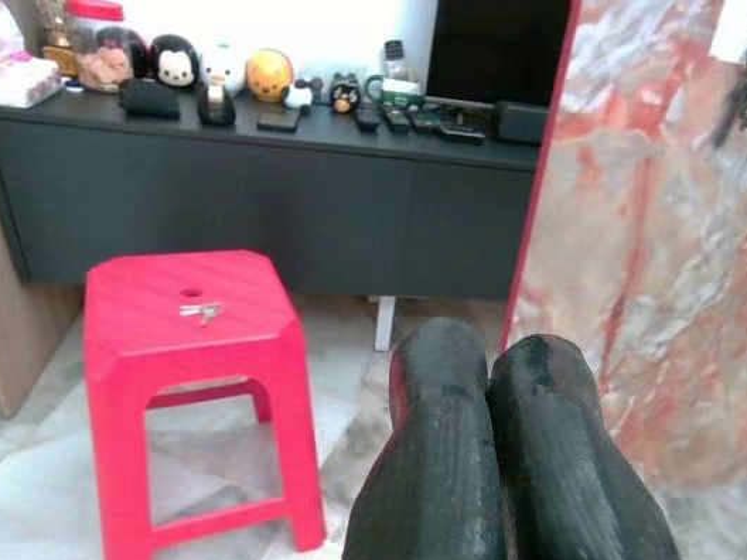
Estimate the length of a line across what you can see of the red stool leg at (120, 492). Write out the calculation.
Actual size ≈ 6.1 cm
Endpoints: (100, 494), (147, 491)
Apparent size = √((147 - 100)² + (494 - 491)²) = 47 px
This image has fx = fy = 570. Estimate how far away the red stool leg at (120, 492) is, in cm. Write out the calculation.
Distance from the camera = focal length × actual size / apparent size = 570 × 6.1 / 47 = 74.0 cm
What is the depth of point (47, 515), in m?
0.951
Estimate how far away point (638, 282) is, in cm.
71.6
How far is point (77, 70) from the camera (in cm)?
115.9
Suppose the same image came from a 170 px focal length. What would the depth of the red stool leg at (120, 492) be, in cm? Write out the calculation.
Distance from the camera = focal length × actual size / apparent size = 170 × 6.1 / 47 = 22.1 cm
